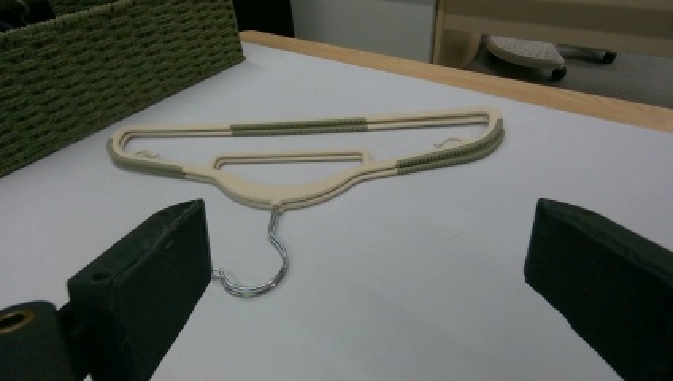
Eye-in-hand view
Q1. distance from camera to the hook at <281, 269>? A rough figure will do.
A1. I'd estimate 9 in.

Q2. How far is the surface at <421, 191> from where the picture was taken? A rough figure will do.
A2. Around 11 in.

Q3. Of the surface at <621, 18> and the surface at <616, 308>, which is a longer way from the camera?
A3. The surface at <621, 18>.

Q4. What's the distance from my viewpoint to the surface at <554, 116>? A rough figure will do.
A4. 14 in from the camera.

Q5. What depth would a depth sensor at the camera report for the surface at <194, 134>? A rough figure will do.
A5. It's roughly 15 in from the lens.

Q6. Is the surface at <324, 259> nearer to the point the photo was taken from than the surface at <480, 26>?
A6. Yes

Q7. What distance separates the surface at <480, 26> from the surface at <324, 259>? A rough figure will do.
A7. It's about 55 in.

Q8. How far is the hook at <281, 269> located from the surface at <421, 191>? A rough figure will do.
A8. Estimated: 5 in.

